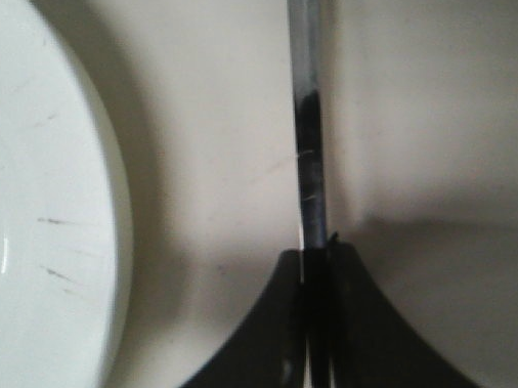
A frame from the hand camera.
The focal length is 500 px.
distance from fingertips to the white plate seen at x=56, y=192?
Options: 1cm | 8cm | 3cm | 4cm
Answer: 8cm
